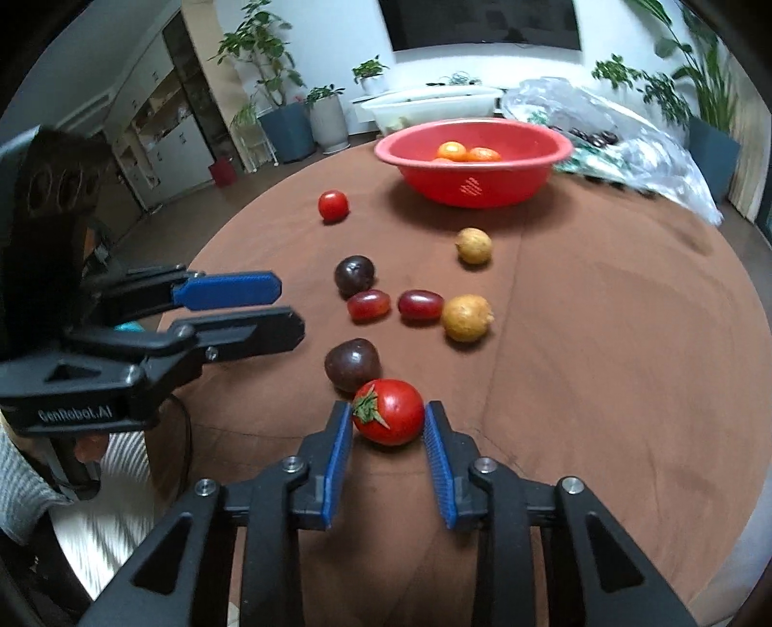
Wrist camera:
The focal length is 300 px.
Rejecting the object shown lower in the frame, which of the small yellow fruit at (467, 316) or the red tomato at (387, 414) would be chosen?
The small yellow fruit
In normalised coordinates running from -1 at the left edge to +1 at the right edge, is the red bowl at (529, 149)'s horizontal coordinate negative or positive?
Positive
